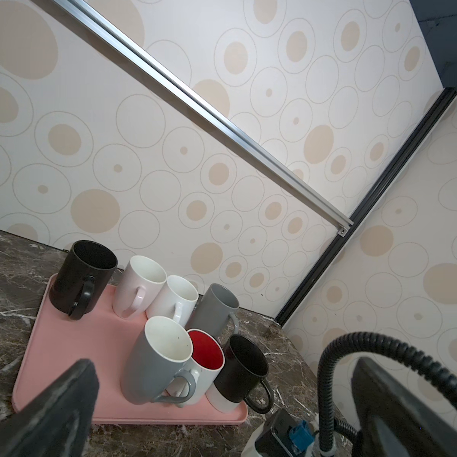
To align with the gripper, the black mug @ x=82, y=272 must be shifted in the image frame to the right.
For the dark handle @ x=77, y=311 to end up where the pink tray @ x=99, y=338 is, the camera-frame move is 18 millimetres to the right, 55 millimetres down and 38 millimetres forward.
